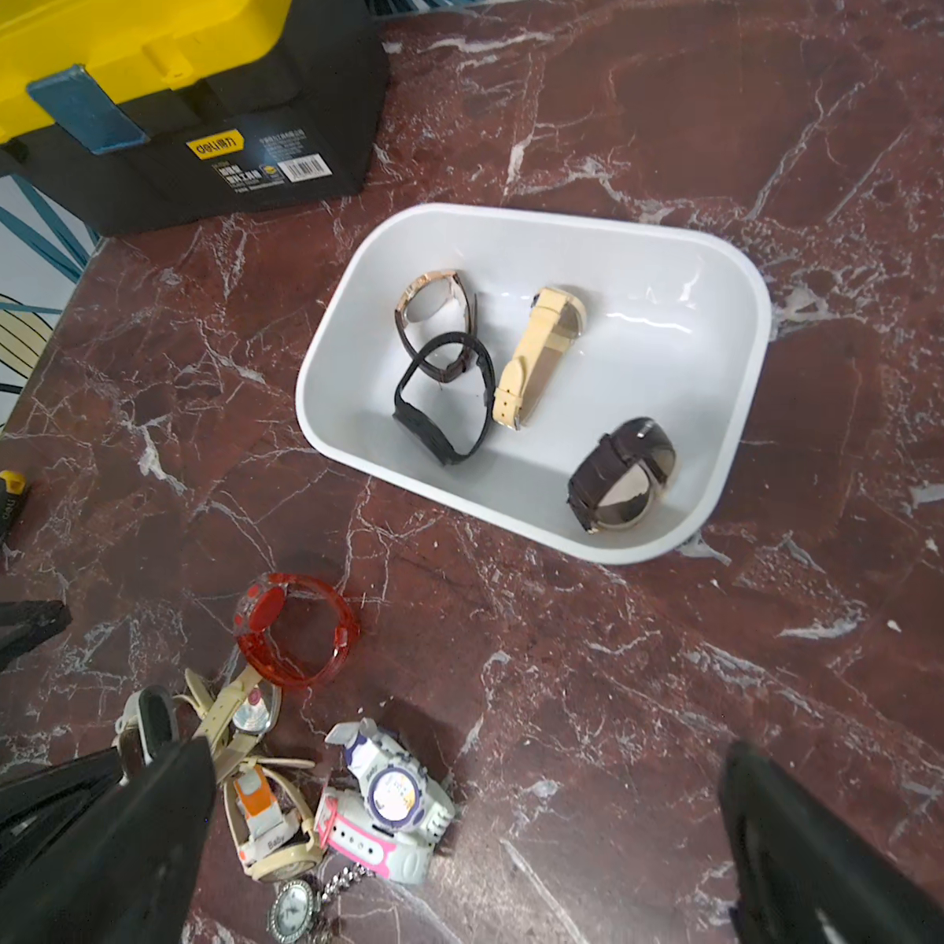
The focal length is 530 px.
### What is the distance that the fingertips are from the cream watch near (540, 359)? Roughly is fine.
11 inches

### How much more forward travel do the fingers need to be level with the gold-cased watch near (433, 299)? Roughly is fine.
12 inches

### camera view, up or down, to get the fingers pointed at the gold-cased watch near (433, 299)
Up

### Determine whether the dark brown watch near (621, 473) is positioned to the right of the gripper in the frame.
Yes

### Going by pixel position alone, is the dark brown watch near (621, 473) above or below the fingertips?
Above

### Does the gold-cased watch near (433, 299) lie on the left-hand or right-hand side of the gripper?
Left

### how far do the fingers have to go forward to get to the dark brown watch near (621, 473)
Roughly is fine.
6 inches

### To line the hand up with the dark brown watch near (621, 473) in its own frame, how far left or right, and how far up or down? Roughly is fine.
Right 3 inches, down 1 inch

